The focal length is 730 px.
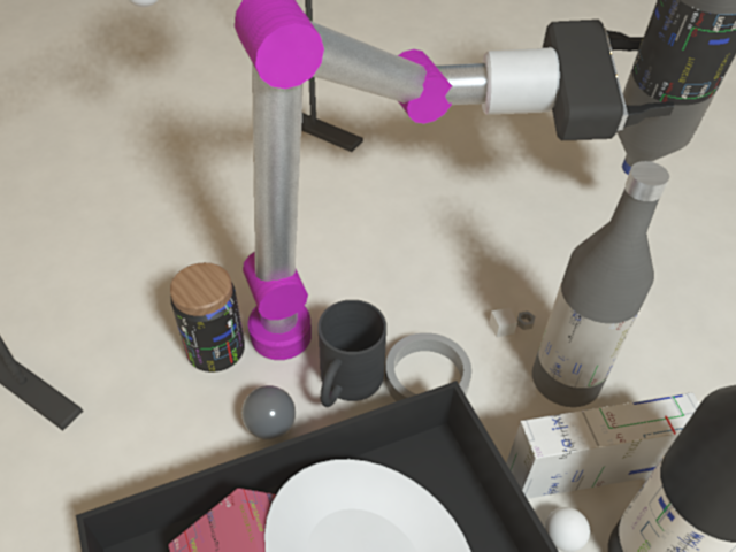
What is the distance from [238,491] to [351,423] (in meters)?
0.13

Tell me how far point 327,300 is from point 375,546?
1.075 feet

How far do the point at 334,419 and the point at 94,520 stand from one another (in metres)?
0.26

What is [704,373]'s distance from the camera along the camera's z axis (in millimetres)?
847

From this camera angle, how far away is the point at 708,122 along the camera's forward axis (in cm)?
114.6

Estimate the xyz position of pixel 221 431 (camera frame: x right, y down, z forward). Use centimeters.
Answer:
(-15.8, 16.8, 78.1)

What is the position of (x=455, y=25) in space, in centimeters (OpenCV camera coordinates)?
(15.5, -44.5, 132.0)

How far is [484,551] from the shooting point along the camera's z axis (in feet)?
2.31

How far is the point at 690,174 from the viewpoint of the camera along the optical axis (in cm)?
106.7

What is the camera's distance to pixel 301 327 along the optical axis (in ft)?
2.73

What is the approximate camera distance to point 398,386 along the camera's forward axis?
0.80 m

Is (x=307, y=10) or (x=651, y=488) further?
(x=307, y=10)

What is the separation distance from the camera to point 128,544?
0.69m

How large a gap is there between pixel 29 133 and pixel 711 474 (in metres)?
1.02

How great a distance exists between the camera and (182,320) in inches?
29.84

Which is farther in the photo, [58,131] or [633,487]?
[58,131]

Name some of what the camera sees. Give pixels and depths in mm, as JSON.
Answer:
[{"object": "block", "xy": [503, 322], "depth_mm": 858}, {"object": "box", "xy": [597, 445], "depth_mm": 682}, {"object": "bottle", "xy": [600, 296], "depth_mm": 675}]

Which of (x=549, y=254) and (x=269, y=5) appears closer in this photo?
(x=269, y=5)
